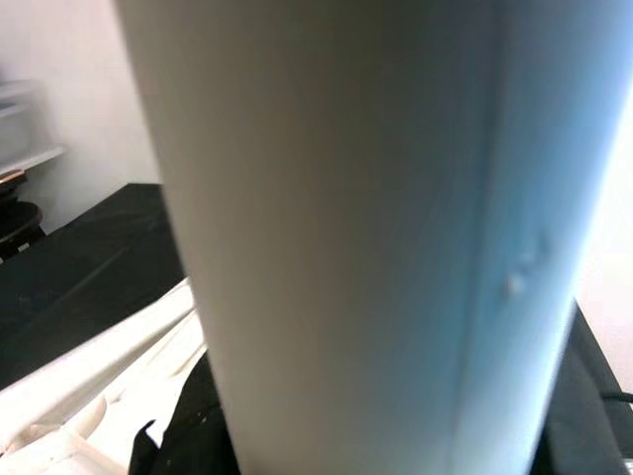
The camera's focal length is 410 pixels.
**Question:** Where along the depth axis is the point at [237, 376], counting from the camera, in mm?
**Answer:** 63 mm.

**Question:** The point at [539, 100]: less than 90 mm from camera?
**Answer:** Yes.

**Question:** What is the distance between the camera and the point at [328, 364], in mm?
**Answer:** 55 mm.

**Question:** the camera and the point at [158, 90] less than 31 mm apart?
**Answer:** No.

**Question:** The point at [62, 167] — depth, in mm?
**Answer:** 841 mm.

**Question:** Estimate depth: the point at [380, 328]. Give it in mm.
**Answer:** 52 mm.

